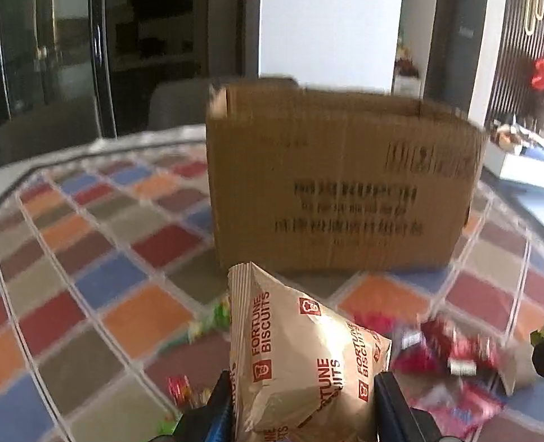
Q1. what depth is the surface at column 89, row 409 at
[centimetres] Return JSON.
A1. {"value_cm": 19.7}

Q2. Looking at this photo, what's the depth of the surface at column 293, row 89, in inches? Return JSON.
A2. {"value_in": 14.3}

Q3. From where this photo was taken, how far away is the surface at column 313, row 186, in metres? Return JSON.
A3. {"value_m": 0.270}

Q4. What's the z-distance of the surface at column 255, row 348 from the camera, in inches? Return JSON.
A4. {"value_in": 3.7}

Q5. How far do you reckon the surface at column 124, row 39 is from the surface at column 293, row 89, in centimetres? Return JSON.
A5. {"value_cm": 363.8}

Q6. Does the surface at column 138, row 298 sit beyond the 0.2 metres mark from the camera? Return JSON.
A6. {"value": true}

